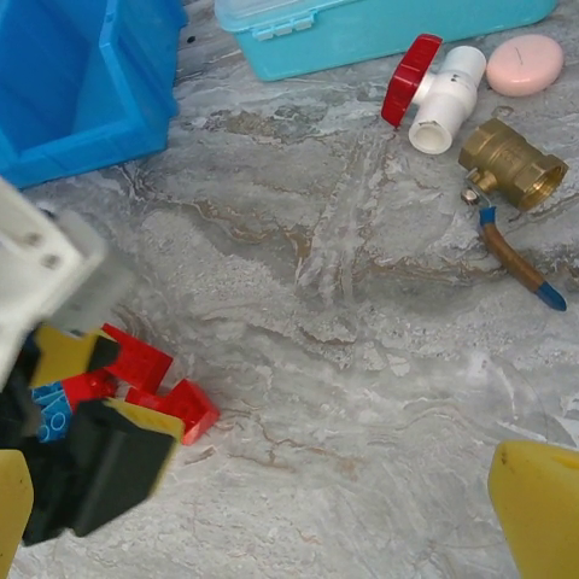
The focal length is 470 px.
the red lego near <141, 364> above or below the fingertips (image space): Above.
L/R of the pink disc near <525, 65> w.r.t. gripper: Right.
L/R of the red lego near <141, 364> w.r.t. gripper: Left.
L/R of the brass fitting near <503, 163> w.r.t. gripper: Right.
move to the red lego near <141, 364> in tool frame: 8.5 cm left / 12.9 cm down / 22.5 cm forward.
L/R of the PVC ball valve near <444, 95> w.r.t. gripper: Right.
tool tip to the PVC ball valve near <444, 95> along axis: 28.3 cm.
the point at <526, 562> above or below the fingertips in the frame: Below.
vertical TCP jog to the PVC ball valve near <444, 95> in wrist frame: 5.5 cm up.
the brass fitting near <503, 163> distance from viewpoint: 29.7 cm.
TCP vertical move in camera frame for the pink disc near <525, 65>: Up.
